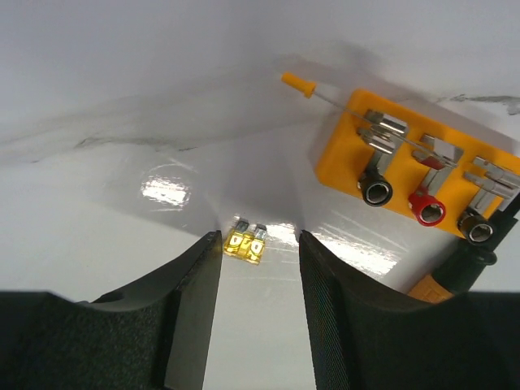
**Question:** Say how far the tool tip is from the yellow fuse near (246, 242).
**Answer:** 0.005 meters

